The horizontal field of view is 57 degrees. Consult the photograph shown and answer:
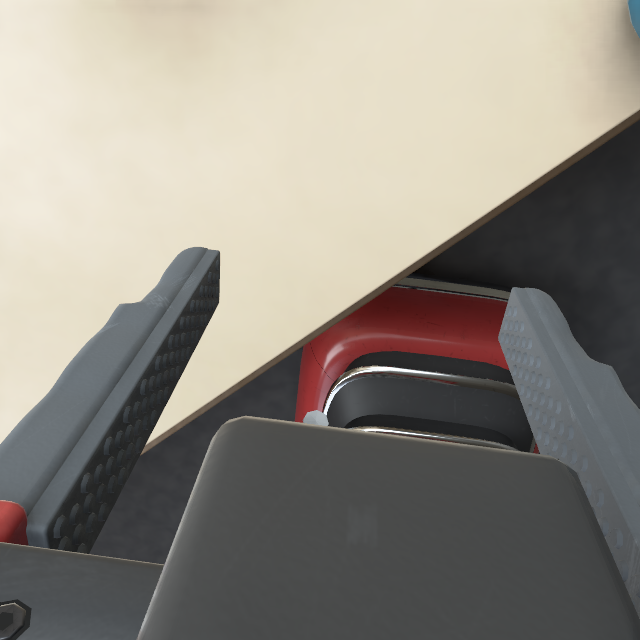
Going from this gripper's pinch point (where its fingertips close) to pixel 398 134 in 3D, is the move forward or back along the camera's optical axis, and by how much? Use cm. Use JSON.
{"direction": "forward", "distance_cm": 13.9}

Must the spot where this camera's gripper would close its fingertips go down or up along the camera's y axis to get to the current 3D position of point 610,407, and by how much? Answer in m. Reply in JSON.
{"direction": "down", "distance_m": 0.024}

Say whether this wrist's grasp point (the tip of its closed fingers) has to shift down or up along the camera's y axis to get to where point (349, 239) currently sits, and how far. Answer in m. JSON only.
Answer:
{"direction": "up", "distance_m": 0.039}

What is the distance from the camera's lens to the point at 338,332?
966mm

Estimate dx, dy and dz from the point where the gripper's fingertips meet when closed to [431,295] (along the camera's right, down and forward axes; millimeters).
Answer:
(183, -36, 866)

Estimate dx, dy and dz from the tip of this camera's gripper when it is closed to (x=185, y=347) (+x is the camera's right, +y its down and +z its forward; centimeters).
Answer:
(-4.3, 1.4, -2.9)

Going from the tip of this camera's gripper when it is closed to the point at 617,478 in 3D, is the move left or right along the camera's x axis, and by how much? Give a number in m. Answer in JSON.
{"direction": "right", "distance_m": 0.037}

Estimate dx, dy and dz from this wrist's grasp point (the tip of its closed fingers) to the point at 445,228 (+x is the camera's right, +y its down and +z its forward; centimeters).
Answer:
(5.8, -4.4, 16.1)

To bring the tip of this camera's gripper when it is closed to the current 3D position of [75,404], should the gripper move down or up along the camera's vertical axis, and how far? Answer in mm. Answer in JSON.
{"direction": "down", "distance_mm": 21}

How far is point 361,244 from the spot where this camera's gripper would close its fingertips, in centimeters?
17.3

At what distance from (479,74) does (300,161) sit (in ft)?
0.326

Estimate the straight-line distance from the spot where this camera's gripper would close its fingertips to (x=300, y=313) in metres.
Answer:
0.195

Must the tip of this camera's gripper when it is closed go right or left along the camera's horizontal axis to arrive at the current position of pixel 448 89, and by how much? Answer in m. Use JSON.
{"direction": "right", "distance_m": 0.052}

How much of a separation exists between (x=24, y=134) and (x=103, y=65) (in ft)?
0.202

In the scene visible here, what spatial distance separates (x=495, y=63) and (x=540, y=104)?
0.101 ft

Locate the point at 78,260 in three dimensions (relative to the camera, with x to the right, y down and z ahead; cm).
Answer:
(-14.6, -3.6, 35.6)

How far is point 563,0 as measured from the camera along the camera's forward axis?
0.894 feet

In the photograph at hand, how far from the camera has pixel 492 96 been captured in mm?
294

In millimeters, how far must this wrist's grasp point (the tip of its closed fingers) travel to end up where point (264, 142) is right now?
175

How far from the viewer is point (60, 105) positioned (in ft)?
1.029
